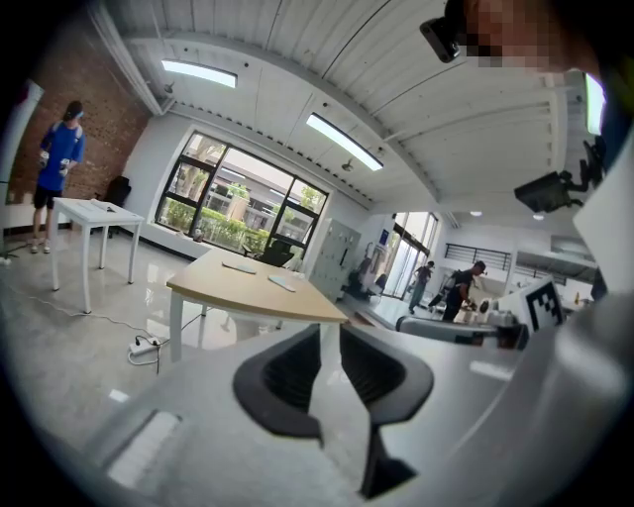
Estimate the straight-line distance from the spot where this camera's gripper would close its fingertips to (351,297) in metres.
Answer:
3.83

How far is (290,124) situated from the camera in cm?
197.8

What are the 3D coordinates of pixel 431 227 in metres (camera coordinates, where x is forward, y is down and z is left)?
(5.332, -0.921, -4.479)

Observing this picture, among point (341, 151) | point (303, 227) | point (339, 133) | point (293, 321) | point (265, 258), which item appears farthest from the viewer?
point (303, 227)

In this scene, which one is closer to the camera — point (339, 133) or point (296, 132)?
point (339, 133)

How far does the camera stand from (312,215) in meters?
3.60

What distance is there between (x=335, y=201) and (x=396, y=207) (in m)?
1.45

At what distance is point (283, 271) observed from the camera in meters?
1.57

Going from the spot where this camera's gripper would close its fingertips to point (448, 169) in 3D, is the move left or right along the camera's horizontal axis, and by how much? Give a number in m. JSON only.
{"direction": "right", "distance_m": 1.803}

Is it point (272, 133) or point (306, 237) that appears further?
point (306, 237)

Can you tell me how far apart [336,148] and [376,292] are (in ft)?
12.35

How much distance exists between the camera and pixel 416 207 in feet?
8.62

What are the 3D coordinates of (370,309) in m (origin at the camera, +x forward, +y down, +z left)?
(3.263, 1.422, -1.119)

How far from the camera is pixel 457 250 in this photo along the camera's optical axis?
4.87 meters

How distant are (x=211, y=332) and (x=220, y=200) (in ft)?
8.96

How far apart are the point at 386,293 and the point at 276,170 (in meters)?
5.26

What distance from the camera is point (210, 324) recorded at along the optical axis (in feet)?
3.87

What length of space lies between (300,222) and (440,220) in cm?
577.9

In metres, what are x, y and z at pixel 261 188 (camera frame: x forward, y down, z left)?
(3.078, -1.385, 1.420)

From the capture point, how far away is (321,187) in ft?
11.46

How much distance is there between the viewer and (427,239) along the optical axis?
5.35 m

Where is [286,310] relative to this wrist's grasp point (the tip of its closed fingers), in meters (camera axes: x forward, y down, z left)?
(0.601, 0.259, 0.196)

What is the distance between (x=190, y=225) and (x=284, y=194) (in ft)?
7.14

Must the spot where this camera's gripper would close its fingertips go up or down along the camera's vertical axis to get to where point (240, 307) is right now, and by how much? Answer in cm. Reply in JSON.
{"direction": "down", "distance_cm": 20.9}

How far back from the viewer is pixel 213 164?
2.46 m

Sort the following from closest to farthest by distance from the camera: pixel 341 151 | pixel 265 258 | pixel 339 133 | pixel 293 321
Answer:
1. pixel 293 321
2. pixel 339 133
3. pixel 265 258
4. pixel 341 151

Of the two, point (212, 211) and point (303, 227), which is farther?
point (303, 227)
